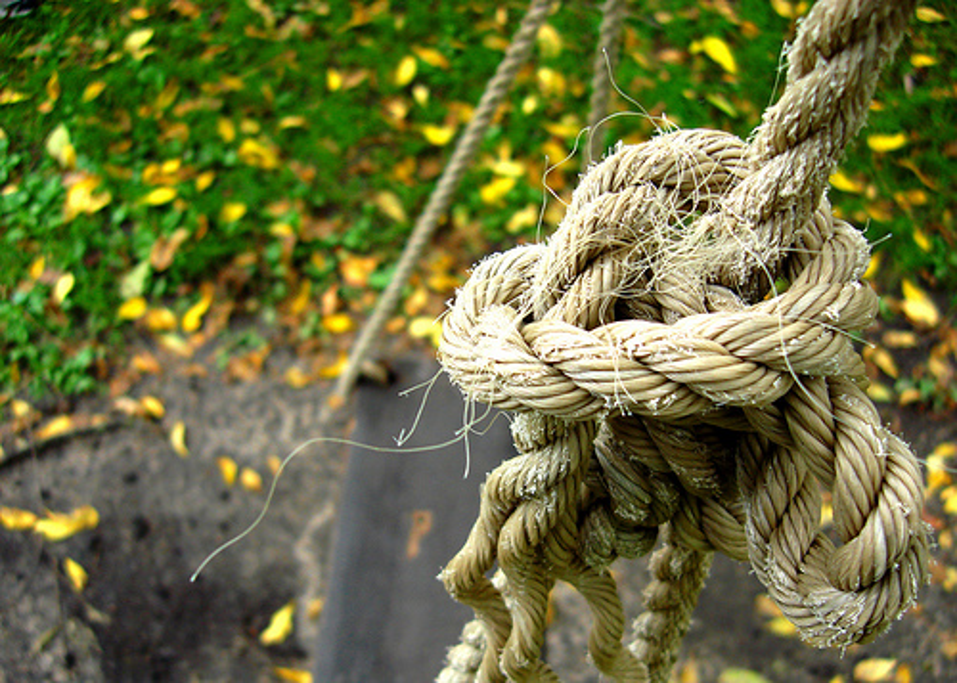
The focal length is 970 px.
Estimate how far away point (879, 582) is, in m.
0.47
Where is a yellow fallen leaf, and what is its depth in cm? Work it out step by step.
Pixel: (67, 523)
Endpoints: (35, 530), (98, 515)
Apparent size = √((98 - 35)² + (530 - 515)²) = 65 px
True size ≈ 6.5 cm
Depth = focal length · true size / apparent size = 970 · 6.5 / 65 = 97.0 cm
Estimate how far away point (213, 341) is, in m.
1.09
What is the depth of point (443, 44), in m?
1.18
